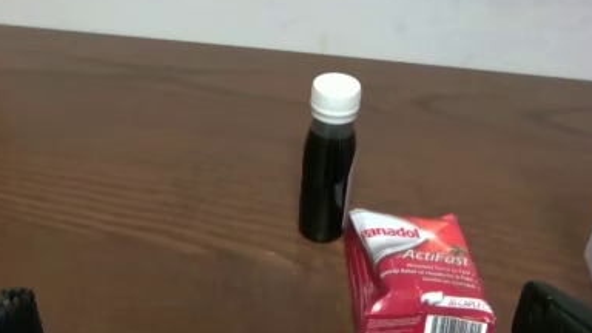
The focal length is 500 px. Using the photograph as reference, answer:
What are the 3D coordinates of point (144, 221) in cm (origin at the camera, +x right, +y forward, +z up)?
(-11.0, 35.9, -3.9)

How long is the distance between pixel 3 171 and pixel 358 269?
0.295m

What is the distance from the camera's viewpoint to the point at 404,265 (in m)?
0.285

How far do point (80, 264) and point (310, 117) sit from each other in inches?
10.06

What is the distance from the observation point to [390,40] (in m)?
0.589

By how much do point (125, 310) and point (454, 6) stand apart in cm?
46.1

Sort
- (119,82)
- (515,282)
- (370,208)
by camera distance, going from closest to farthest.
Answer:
(515,282) < (370,208) < (119,82)

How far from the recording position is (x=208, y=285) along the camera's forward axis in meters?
0.316

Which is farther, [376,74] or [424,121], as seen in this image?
[376,74]

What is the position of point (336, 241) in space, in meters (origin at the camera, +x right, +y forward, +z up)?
(0.028, 0.354, -0.051)

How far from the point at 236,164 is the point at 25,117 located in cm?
22.2

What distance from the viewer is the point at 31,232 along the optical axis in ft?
1.128

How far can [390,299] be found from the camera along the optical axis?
271 millimetres

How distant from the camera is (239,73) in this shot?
56.9 centimetres

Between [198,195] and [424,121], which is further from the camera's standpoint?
[424,121]

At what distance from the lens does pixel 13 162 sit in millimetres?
408

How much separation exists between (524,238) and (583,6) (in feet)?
1.028

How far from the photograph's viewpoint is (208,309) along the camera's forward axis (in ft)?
0.989

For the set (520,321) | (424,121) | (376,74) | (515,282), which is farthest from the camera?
(376,74)

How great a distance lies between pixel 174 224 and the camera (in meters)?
0.358

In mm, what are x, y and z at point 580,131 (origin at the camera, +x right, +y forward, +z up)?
(272, 494, 34)

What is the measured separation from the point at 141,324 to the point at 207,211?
103mm

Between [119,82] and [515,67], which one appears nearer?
[119,82]
